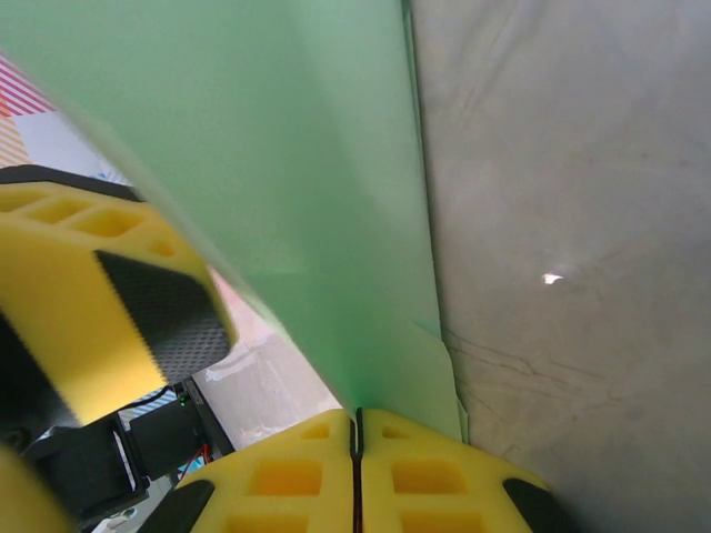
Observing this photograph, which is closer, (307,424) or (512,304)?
(512,304)

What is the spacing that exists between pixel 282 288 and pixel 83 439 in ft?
1.32

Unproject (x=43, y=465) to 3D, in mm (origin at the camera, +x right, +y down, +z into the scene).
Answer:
(-247, 159, 348)

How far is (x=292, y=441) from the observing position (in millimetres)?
75

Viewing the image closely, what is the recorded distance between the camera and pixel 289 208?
0.201 feet

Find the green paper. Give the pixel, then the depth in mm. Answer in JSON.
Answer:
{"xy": [278, 167], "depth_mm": 59}

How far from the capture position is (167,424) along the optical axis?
1.352ft

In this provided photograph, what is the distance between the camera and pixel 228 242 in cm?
6.1

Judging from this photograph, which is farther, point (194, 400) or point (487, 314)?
point (194, 400)

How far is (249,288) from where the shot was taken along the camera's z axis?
66 millimetres

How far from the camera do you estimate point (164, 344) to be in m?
0.08

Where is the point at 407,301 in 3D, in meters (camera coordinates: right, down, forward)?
(0.009, 0.005, 0.068)

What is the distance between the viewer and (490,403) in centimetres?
6.6

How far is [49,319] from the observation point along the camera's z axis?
79 mm

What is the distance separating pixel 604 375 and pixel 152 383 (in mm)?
77

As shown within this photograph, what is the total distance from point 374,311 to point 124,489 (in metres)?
0.40

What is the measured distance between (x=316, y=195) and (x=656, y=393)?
4.6 cm

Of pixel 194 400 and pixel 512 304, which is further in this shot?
pixel 194 400

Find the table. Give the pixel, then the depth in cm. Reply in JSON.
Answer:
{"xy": [556, 222], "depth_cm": 4.7}
